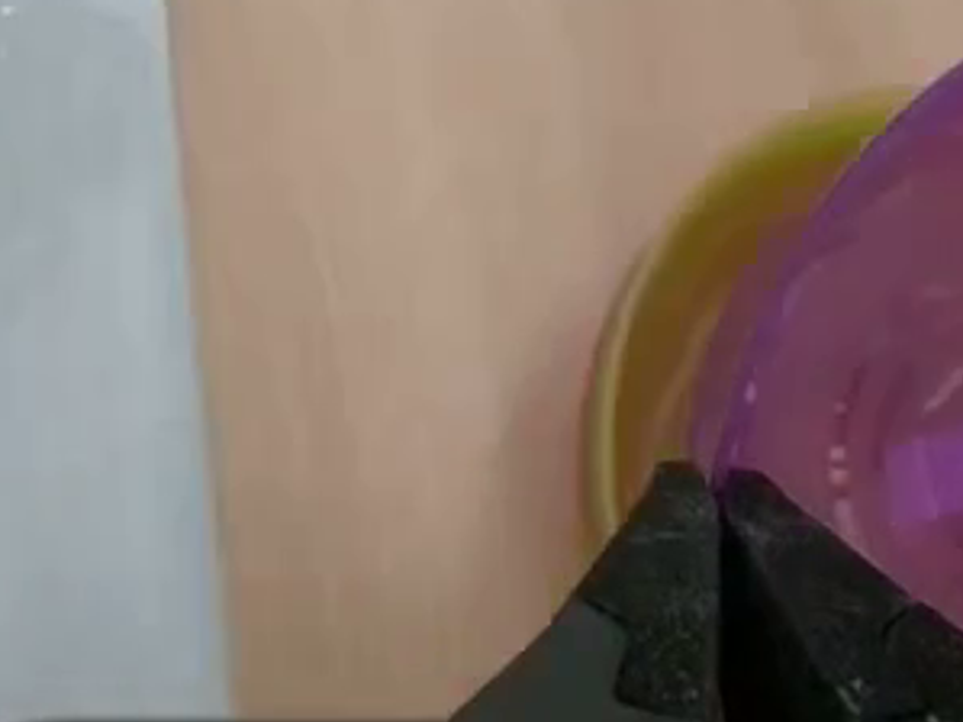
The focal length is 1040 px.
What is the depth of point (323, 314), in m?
0.205
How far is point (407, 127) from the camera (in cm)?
22.1
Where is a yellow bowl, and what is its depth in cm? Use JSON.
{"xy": [777, 172], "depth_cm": 20.9}
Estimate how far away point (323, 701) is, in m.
0.186
